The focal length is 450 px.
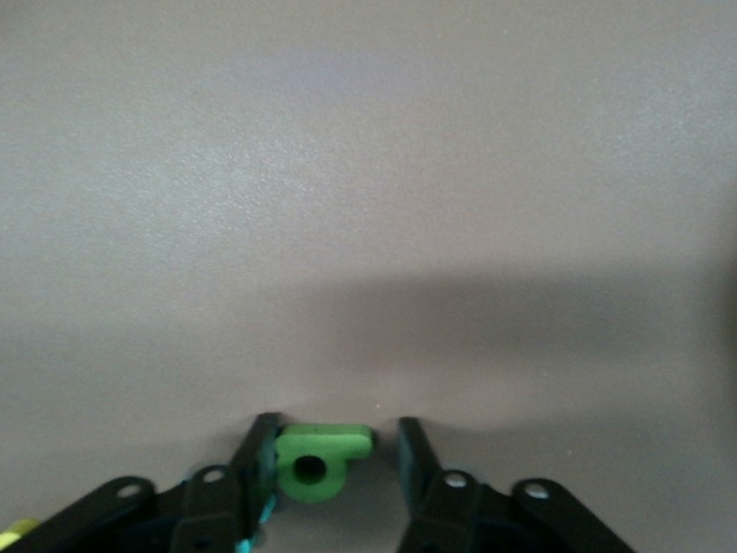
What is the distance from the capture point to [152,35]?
148 millimetres

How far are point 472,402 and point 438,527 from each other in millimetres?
67

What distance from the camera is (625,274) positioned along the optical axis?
149 mm

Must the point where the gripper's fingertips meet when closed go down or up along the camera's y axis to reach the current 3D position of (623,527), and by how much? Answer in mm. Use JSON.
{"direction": "down", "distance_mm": 28}

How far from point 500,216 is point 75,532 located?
5.56 inches

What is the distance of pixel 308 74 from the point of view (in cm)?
14.7

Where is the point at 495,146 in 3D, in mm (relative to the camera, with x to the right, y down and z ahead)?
(41, -44, 147)

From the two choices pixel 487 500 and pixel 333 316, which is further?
pixel 333 316

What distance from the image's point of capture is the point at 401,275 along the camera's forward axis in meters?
0.151

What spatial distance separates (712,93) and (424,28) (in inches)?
3.77

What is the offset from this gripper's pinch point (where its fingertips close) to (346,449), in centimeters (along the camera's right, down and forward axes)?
(0.2, -0.2, -1.4)

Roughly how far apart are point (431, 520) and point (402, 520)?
0.241 feet

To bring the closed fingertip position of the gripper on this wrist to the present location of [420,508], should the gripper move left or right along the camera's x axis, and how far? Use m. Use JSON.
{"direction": "right", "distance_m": 0.022}

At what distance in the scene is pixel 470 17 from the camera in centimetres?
14.4

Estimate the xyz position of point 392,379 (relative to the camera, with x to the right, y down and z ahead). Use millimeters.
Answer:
(7, 35, 154)

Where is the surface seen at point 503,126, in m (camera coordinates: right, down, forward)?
(0.044, -0.050, 0.147)

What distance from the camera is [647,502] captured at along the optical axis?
15.4 centimetres

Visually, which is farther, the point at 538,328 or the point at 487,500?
the point at 538,328

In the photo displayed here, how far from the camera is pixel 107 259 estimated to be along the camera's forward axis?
0.154 m

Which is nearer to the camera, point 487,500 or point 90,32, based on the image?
point 487,500

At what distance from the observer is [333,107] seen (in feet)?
0.486

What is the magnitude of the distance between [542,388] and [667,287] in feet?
0.176

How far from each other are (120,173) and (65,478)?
0.368 ft

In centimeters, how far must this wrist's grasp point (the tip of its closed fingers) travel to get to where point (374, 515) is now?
2.8

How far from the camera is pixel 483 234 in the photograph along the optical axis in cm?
14.9
